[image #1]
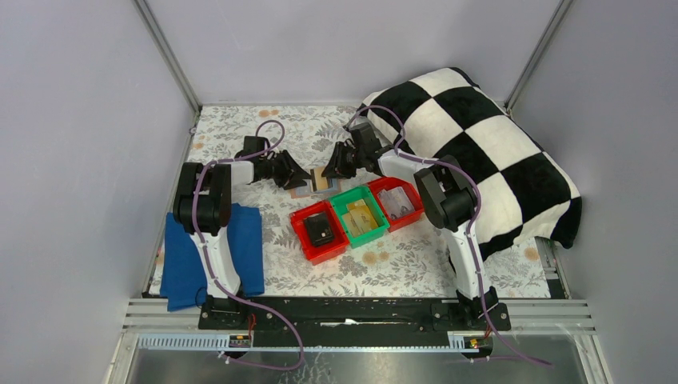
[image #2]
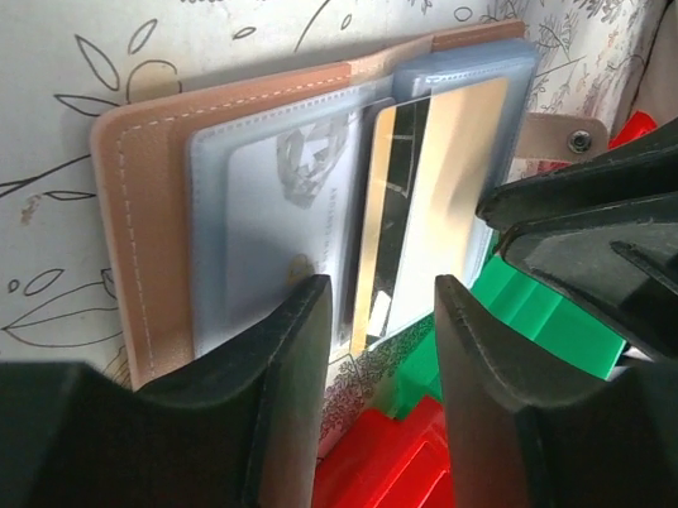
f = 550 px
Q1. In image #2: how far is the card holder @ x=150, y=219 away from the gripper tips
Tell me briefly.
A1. Something like 2.6 inches.

